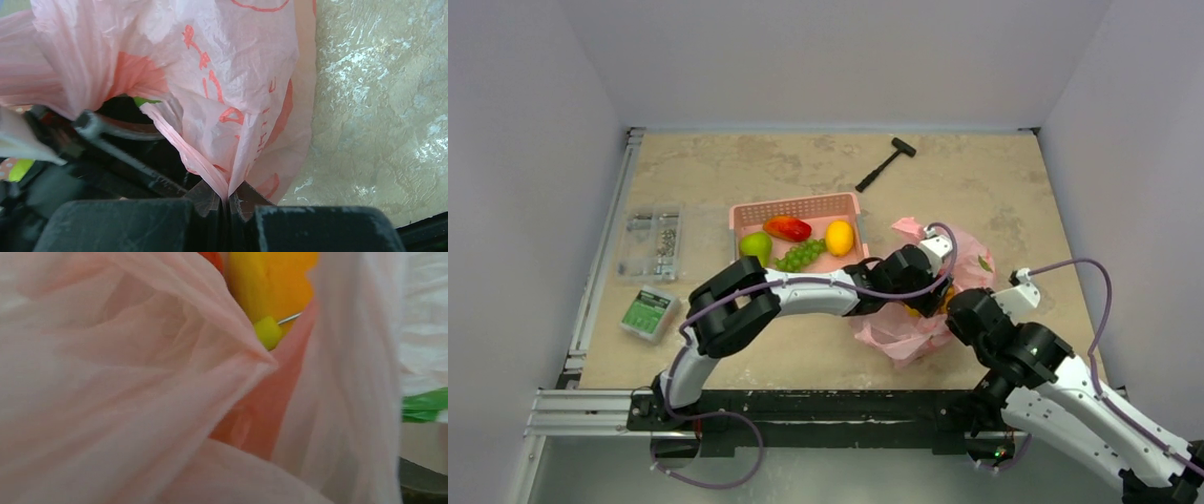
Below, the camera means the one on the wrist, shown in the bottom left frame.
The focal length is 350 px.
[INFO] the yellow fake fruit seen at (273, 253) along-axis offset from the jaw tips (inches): 4
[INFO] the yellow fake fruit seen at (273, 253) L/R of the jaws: right
